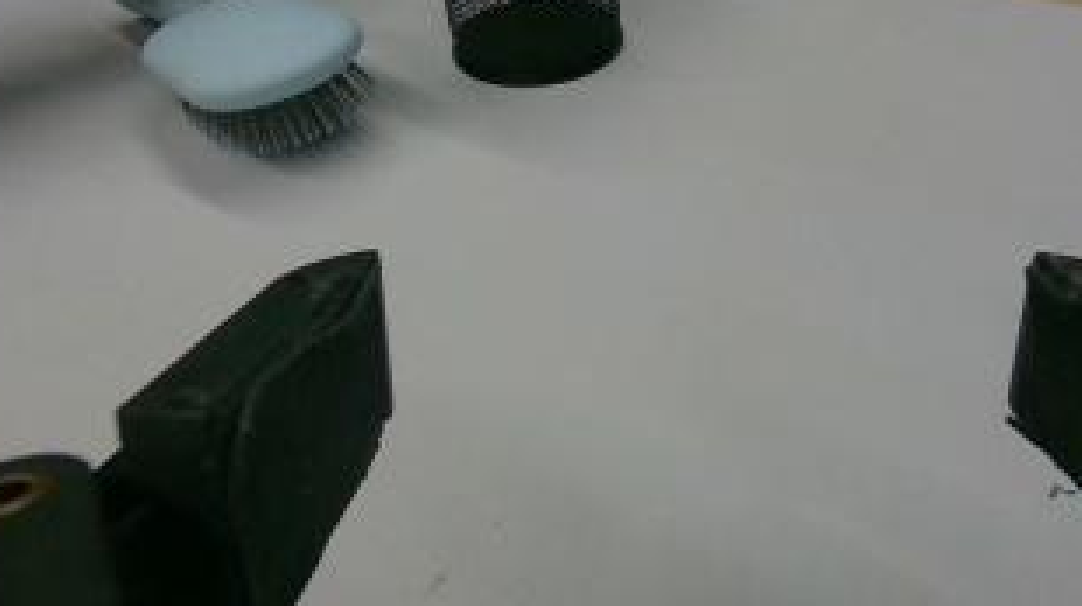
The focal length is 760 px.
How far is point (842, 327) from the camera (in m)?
0.23
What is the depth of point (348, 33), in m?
0.31
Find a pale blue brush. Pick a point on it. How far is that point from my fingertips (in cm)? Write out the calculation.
Where the fingertips would meet: at (692, 285), depth ≈ 11.2 cm
Pale blue brush: at (250, 50), depth ≈ 29.6 cm
Ahead = object depth - fingertip depth = 29.6 - 11.2 = 18.4 cm
Right of the fingertips ≈ -15.8 cm
Down from the fingertips ≈ -8.0 cm
Total distance = √(ahead² + right² + down²) = √(18.4² + (-15.8)² + (-8.0)²) = 25.5 cm
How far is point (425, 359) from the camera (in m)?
0.23
